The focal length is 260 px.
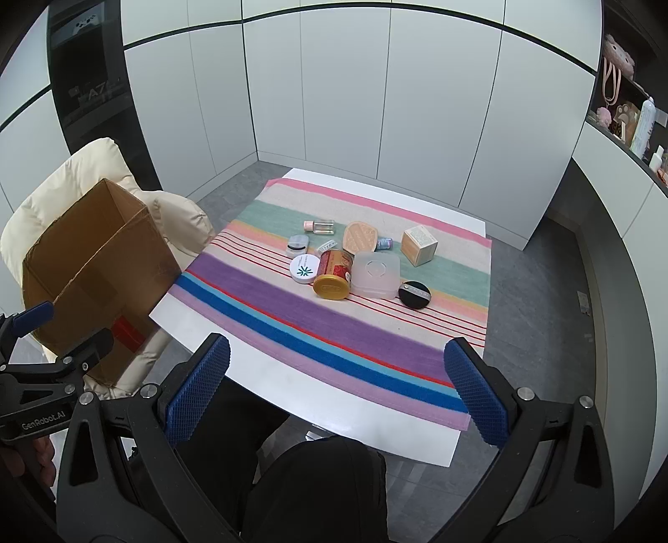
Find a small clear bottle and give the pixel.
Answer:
(320, 227)

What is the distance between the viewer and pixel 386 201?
0.59 metres

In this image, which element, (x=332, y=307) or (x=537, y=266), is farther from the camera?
(x=537, y=266)

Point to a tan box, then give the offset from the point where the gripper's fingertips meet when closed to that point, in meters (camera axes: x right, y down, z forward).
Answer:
[418, 245], offset (0.143, -0.067, 0.296)

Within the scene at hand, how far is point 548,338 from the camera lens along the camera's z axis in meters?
0.79

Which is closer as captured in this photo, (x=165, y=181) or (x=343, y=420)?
(x=343, y=420)

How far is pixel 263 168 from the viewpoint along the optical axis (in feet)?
5.26

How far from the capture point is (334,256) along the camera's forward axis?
1.327 feet

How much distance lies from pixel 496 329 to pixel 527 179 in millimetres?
688

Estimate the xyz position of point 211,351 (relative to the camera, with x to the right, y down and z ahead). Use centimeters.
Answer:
(-5.0, 3.5, 9.0)

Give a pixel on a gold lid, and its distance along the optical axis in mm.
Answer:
[332,288], 390 mm

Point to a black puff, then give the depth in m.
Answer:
(412,298), 0.399 m

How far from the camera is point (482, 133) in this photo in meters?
0.88

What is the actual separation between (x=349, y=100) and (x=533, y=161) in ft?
3.01

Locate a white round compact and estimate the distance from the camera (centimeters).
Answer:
(306, 268), 43.5 centimeters

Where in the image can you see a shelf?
(626, 121)

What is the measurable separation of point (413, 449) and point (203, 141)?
1589 mm

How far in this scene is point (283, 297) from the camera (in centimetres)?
41.5

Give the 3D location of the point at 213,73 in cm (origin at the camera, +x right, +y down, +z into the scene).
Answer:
(-67.0, -104.8, 101.6)

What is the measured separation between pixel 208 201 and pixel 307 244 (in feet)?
3.90

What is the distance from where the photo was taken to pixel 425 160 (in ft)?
3.70

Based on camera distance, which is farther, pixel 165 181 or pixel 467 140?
pixel 165 181

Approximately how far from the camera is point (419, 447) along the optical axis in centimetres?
25.8
